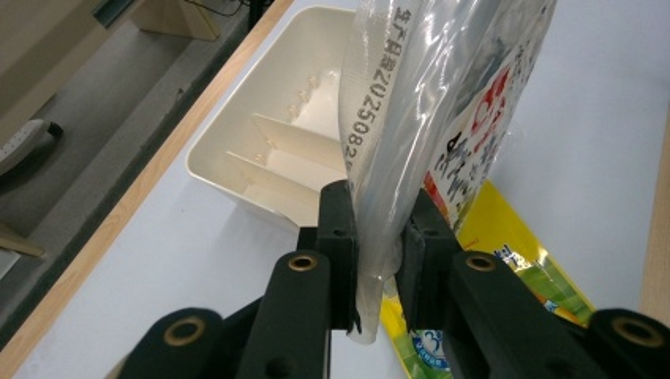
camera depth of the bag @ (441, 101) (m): 0.08
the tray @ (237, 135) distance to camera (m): 0.35
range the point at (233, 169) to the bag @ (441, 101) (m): 0.31
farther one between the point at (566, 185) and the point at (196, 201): point at (196, 201)
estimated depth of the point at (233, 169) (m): 0.36
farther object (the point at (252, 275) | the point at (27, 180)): point at (27, 180)
